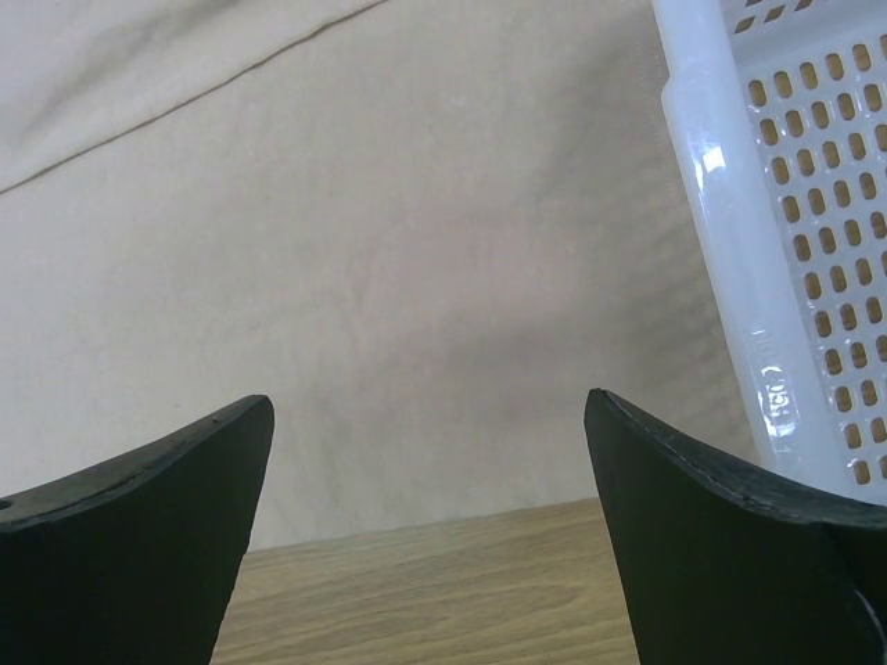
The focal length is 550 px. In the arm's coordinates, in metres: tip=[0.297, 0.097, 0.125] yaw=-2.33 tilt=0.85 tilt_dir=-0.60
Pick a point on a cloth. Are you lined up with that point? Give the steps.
Cloth: pixel (413, 232)
Where the gripper would land if lowered vertically: (474, 371)
Error right in the picture ≈ -0.027 m
Error up in the picture ≈ 0.063 m
Picture right, in the arm's axes = (cos(yaw), sin(yaw)) = (cos(-2.33), sin(-2.33)) = (-0.688, -0.725)
Picture up, in the arm's axes = (-sin(yaw), cos(yaw)) = (0.725, -0.688)
Move = error right × picture right + error up × picture up = -0.027 × (-0.688, -0.725) + 0.063 × (0.725, -0.688) = (0.064, -0.024) m
Target = tip + move = (0.297, 0.097) + (0.064, -0.024) = (0.361, 0.073) m
Distance to move = √(0.064² + (-0.024)²) = 0.068 m
Lined up (within 0.02 m)? 0.068 ≥ 0.02, so no
